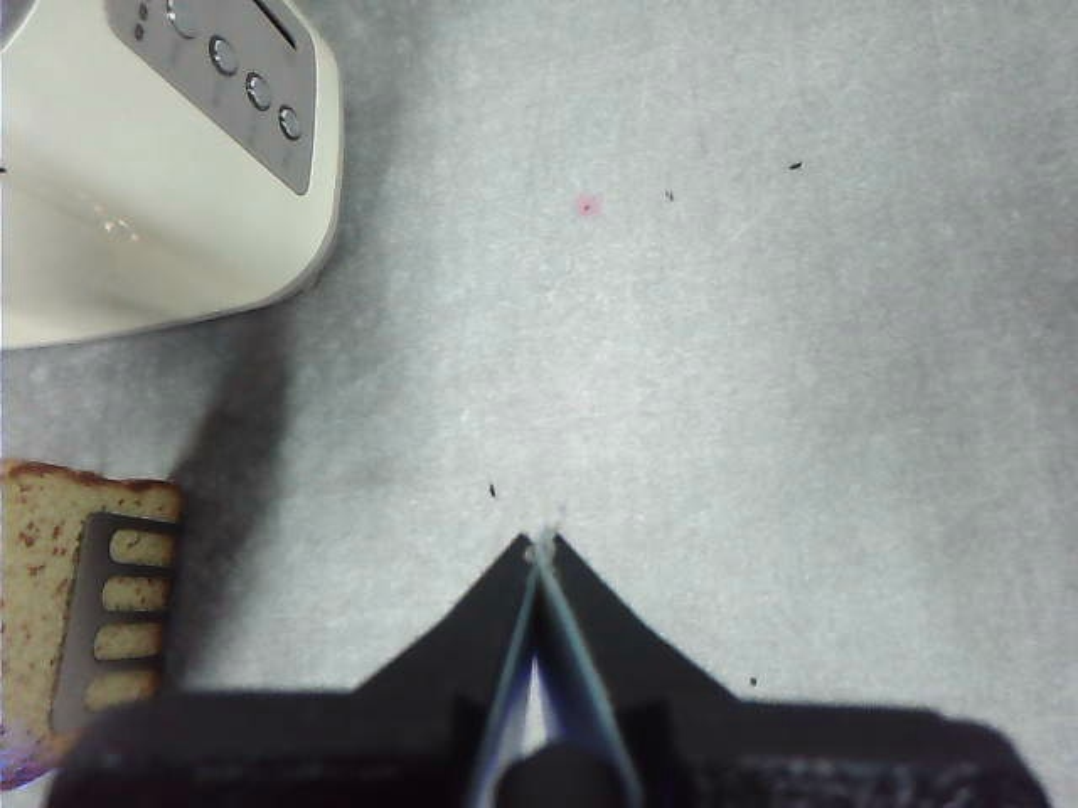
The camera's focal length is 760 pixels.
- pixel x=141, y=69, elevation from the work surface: 13.4 cm
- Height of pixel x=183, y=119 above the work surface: 11.3 cm
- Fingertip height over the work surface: 16.4 cm
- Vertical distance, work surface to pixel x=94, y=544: 5.7 cm
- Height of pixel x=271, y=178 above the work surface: 6.7 cm
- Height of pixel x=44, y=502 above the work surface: 8.5 cm
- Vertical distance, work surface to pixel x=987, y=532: 0.0 cm
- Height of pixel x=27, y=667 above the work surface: 8.0 cm
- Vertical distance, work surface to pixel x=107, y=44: 14.7 cm
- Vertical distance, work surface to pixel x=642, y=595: 0.0 cm
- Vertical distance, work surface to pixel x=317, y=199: 3.6 cm
